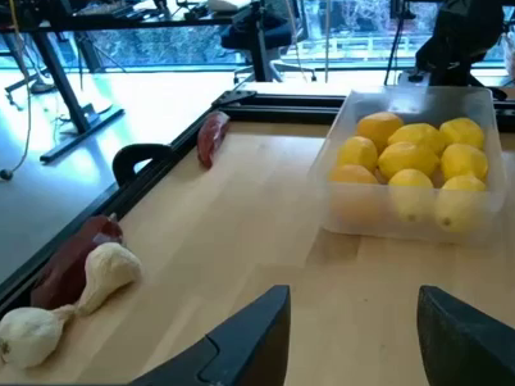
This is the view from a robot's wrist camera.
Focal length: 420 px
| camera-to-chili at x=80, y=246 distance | 0.41 m |
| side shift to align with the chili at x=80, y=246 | left 0.25 m |
